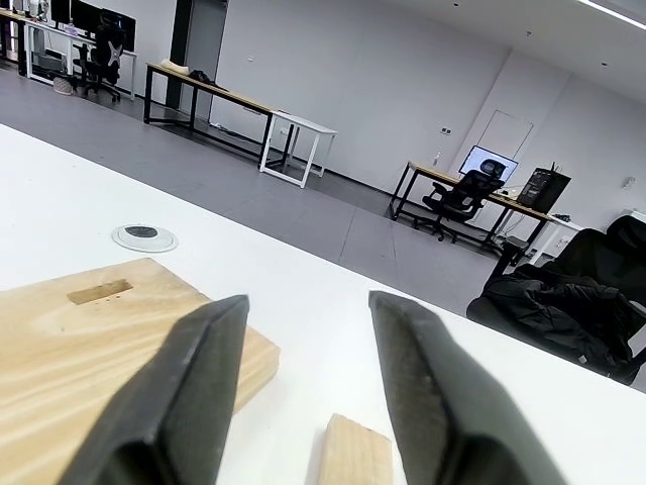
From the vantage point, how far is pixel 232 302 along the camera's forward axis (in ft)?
0.290

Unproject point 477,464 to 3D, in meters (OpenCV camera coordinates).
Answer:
(0.028, 0.035, 0.053)

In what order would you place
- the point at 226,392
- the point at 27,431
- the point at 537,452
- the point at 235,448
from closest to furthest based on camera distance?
the point at 537,452 → the point at 226,392 → the point at 27,431 → the point at 235,448

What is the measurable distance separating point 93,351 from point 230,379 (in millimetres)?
114

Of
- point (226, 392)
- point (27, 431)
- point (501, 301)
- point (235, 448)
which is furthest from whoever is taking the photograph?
point (501, 301)

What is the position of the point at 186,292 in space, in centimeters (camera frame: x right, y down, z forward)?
(-9.3, 1.9, 21.3)

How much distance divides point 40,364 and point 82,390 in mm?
25

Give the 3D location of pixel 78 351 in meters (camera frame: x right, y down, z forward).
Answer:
(-0.119, 0.042, 0.150)

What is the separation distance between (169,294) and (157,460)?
0.174m

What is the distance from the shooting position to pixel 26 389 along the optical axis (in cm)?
12.6

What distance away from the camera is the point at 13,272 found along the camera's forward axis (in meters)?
0.211

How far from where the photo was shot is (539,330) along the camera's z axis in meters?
0.941

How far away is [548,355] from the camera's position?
1.225ft

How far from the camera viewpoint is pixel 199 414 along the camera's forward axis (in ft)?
0.205

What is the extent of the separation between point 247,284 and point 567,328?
1.054 metres

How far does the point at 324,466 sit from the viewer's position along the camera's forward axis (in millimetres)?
151

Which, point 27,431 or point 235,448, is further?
point 235,448

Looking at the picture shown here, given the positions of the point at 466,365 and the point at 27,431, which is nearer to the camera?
the point at 466,365

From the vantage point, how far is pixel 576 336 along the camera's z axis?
0.924m

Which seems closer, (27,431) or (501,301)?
(27,431)

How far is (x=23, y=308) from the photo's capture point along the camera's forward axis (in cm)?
15.9

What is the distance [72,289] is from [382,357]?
0.191 meters

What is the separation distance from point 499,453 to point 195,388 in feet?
0.184
